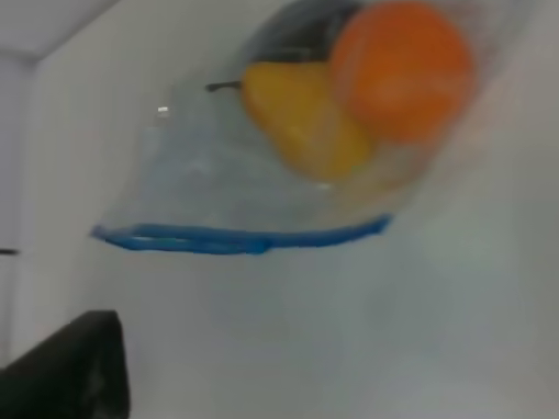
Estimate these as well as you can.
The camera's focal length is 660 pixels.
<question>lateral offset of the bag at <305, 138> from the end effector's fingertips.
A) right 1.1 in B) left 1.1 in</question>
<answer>B)</answer>
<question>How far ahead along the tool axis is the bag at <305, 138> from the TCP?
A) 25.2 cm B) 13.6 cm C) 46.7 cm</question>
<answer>A)</answer>
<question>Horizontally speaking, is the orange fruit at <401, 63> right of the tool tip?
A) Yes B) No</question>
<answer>A)</answer>
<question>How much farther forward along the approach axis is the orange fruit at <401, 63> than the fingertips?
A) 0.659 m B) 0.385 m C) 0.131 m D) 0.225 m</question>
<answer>D)</answer>
